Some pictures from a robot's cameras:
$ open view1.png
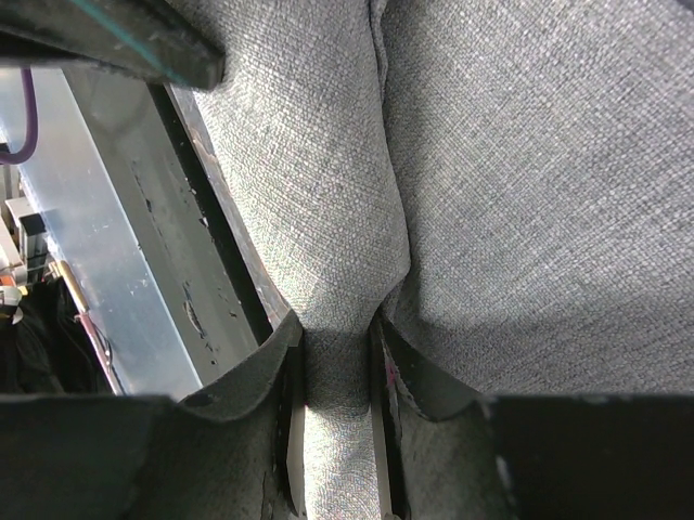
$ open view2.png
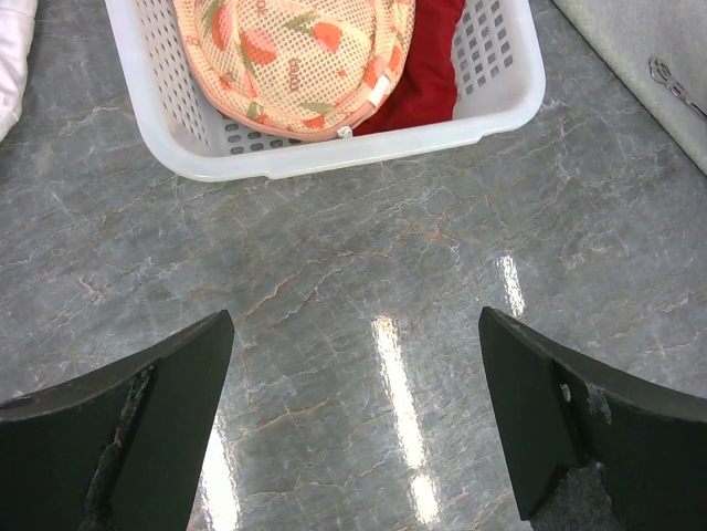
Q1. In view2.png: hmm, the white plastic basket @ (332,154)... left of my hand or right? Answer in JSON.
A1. {"answer": "left"}

